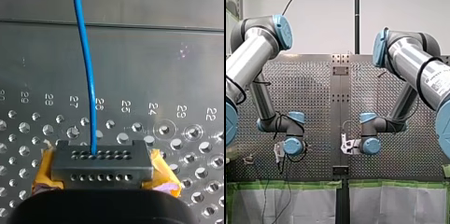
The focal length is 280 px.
1. how about point [78, 86], is it farther than 4.6 in from the camera
Yes.
2. Could you check which is nearer to the camera, point [135, 182] or point [26, 126]? Tell me briefly.
Looks like point [135, 182].
3. Using depth, how far is point [6, 128] from point [81, 65]? I need it in inches. Answer in a sentence.
The distance is about 3.2 in.
4. i need the depth for point [11, 178]
I need it in inches. Tell me briefly.
9.2 in.
5. Give me the range from the camera to point [81, 65]. I need it in inches. Tell me briefly.
Estimated at 8.2 in.
6. distance from camera to point [79, 67]? I need it in inches. Tell me briefly.
Around 8.2 in.
